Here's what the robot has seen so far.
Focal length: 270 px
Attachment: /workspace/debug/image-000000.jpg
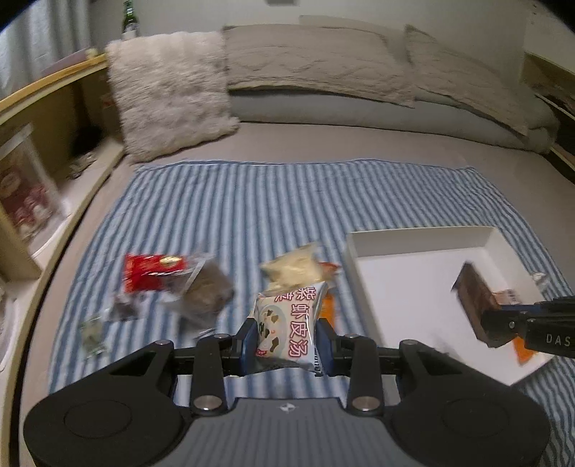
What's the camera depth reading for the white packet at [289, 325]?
14.1 centimetres
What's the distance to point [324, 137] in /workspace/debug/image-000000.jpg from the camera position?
76.0 centimetres
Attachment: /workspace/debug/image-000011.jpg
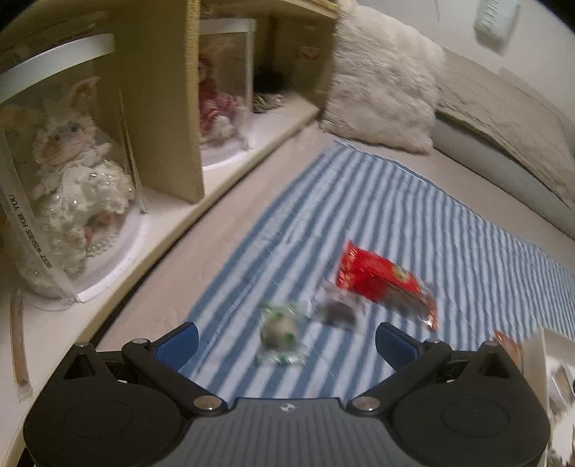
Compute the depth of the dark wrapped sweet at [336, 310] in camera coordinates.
24.7 centimetres
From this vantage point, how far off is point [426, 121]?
57.1 centimetres
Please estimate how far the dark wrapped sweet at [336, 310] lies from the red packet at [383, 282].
6.4 centimetres
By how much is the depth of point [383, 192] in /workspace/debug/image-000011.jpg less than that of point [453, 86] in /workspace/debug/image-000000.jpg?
36.7 centimetres
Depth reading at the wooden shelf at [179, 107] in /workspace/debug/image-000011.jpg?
21.6 centimetres
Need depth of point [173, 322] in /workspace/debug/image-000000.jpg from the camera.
31.0 centimetres
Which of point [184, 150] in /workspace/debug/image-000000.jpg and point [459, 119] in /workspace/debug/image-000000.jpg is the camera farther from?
point [459, 119] in /workspace/debug/image-000000.jpg
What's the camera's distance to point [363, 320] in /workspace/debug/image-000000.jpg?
33.5 centimetres
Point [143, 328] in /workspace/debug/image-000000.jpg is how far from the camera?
29.1 centimetres
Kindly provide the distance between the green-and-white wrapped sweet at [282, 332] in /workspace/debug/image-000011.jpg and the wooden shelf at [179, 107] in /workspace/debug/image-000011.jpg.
23.3 centimetres
